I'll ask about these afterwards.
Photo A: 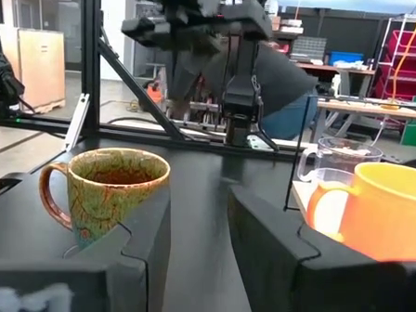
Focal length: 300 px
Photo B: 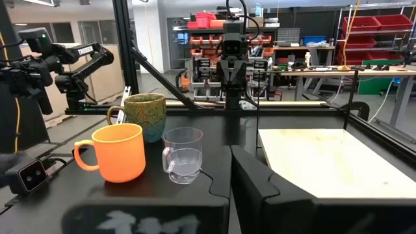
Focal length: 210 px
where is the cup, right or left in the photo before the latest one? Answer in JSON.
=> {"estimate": "right"}
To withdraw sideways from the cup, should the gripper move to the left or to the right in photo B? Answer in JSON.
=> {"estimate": "right"}
